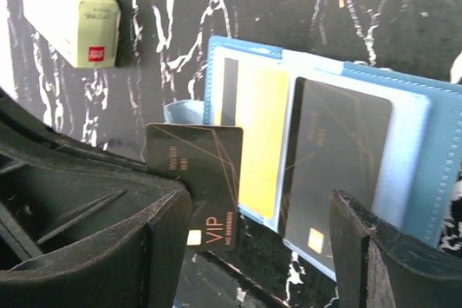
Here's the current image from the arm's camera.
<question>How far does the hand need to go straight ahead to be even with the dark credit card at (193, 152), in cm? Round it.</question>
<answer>6 cm.</answer>
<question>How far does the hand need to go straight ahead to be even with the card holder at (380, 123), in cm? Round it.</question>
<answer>3 cm.</answer>
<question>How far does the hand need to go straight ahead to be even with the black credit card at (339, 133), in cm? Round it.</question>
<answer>3 cm.</answer>
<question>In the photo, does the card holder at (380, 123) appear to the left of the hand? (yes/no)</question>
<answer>no</answer>
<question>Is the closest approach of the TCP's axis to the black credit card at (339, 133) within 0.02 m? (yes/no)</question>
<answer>no</answer>
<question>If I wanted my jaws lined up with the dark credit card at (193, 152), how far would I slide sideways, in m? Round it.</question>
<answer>Looks like 0.04 m to the left.</answer>
